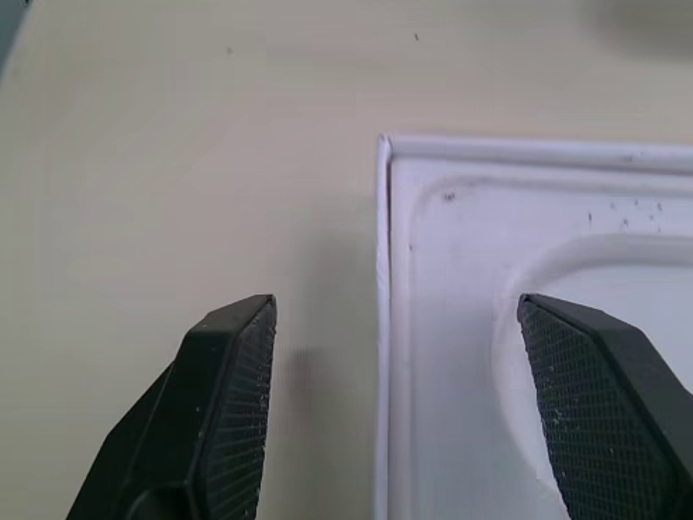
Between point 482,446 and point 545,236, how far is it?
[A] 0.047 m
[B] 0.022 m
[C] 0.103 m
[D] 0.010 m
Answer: A
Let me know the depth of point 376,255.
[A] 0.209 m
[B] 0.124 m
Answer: B
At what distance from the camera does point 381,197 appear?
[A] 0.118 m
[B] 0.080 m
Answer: A
